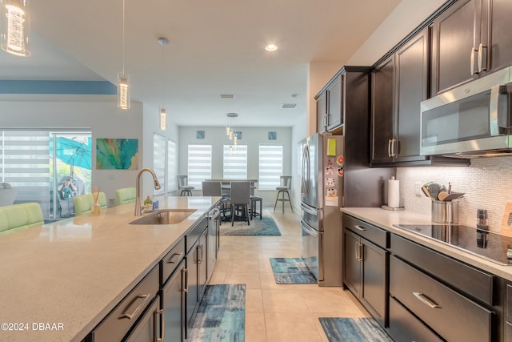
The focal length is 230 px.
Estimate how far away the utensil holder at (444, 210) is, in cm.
177.1
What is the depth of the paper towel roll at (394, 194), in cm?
230.9
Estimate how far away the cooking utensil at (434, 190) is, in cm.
181.4
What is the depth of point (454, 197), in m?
1.71
